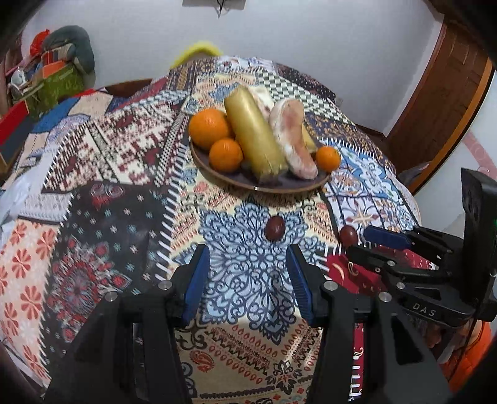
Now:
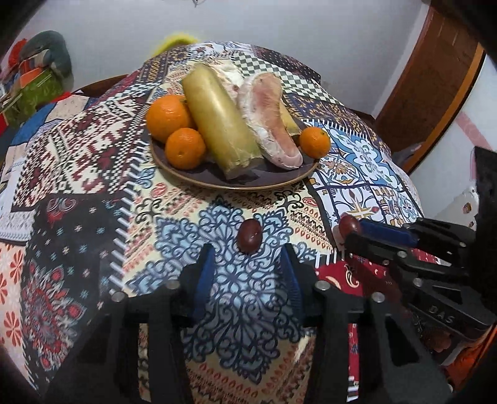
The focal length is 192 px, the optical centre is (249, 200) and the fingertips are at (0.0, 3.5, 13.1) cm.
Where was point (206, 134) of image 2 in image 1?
[245, 146]
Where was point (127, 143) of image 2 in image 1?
[169, 145]
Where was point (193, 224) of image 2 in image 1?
[230, 216]
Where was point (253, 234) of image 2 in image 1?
[278, 226]
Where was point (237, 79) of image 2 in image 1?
[268, 101]
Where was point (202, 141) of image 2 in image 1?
[241, 151]
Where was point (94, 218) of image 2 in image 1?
[142, 205]
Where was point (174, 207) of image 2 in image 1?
[214, 202]
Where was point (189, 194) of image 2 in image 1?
[226, 192]
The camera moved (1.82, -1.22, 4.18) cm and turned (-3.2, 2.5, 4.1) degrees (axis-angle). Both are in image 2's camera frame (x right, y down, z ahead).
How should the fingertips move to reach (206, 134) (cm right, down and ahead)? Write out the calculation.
Same point in image 1: (245, 146)
Lens distortion: too large to triangulate
Depth: about 14.6 cm
Right of the camera: about -3.4 cm
Down from the camera: about -5.3 cm
Offset = (right, down, depth) - fingertips = (-3.4, -5.3, 14.6) - (0.0, 3.5, 13.1) = (-3.4, -8.8, 1.5) cm
Between the fingers? no
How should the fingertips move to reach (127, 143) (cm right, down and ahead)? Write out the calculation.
Same point in image 1: (169, 145)
Lens distortion: too large to triangulate
Depth: about 17.4 cm
Right of the camera: about -13.5 cm
Down from the camera: about -6.3 cm
Offset = (right, down, depth) - fingertips = (-13.5, -6.3, 17.4) - (0.0, 3.5, 13.1) = (-13.5, -9.8, 4.3) cm
Between the fingers? no
